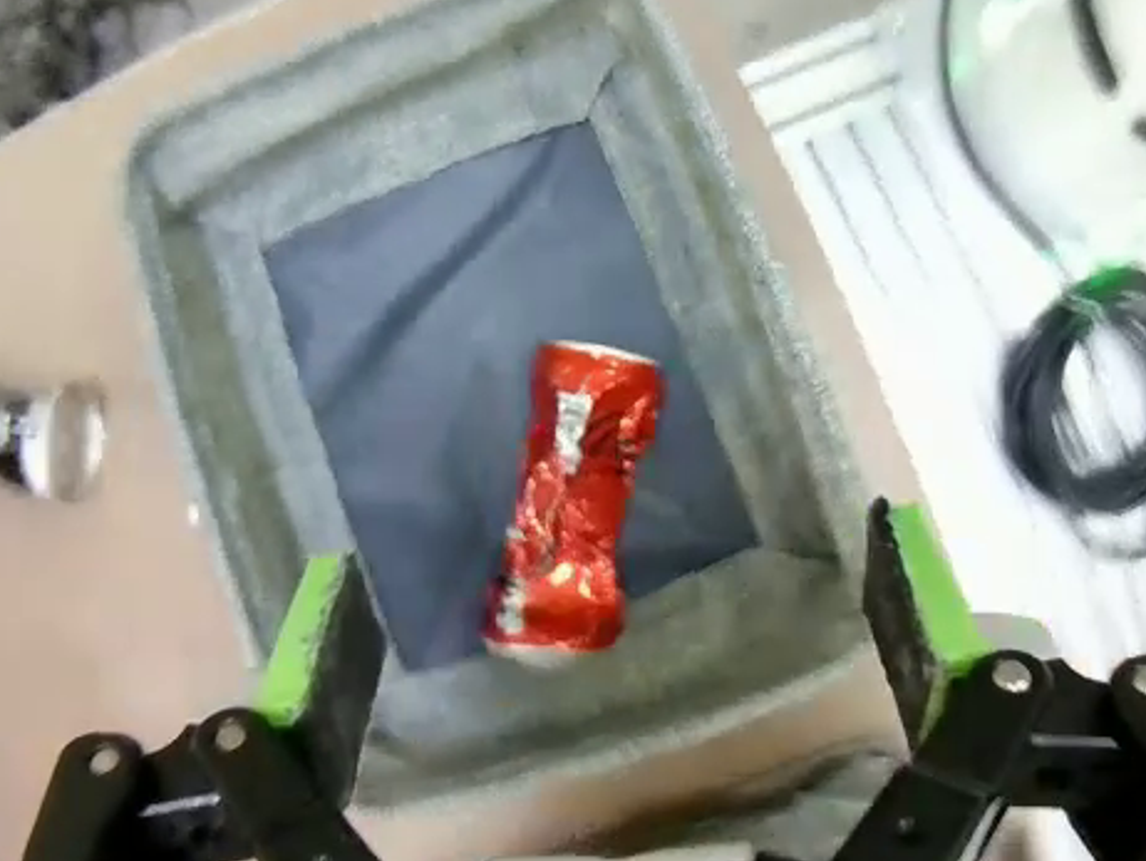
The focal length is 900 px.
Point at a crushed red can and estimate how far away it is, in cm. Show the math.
Location: (556, 599)
Edge pixels: (547, 658), (603, 348)
Size in the image = sqrt((603 - 547)^2 + (658 - 348)^2) = 315 px
Actual size: about 11.9 cm
Depth = focal length * actual size / size in the image = 900 * 11.9 / 315 = 34.0 cm
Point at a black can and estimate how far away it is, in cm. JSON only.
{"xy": [38, 442], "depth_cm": 33.7}
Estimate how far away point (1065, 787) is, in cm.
8.9
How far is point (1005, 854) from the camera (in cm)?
35.1
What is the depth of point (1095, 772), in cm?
8.6
